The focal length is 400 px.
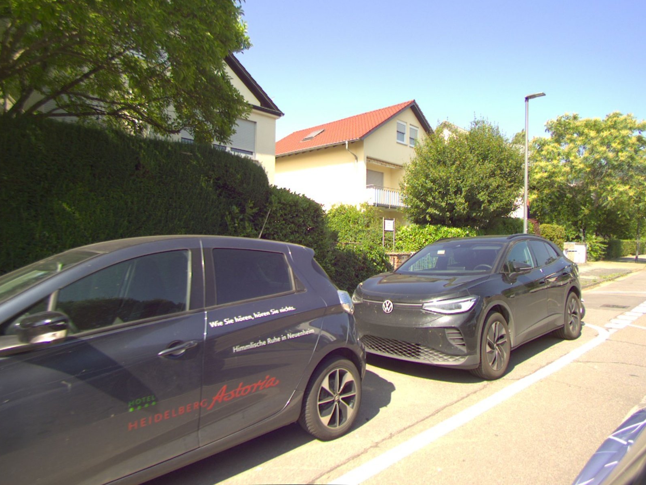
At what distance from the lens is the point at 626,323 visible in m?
7.61

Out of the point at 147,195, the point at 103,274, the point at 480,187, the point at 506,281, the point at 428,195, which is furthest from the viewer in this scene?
the point at 428,195

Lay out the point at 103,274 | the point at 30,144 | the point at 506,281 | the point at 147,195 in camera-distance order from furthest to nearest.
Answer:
the point at 147,195, the point at 30,144, the point at 506,281, the point at 103,274

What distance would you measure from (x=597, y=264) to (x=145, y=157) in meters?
25.6

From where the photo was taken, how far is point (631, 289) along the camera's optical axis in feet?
42.5

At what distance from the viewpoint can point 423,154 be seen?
17160 mm

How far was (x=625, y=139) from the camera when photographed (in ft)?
86.4

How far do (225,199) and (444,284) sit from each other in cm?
468

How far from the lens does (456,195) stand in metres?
15.3

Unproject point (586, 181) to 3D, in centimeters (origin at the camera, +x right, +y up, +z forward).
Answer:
(1866, 419, 2959)

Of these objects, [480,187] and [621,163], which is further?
[621,163]

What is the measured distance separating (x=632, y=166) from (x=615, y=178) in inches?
248

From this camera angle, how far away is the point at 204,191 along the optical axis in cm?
737

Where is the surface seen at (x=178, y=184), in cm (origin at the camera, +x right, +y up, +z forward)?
(-258, 100, 702)

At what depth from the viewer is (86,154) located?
604 cm

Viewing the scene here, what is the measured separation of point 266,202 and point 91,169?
133 inches

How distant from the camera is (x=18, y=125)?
217 inches

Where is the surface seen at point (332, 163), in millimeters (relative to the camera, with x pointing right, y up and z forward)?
(526, 4538, 23804)

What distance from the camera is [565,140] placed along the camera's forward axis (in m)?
32.1

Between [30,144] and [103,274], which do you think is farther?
[30,144]

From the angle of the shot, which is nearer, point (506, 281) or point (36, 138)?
point (506, 281)

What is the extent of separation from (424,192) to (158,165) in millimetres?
11707

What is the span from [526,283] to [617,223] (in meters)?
31.6
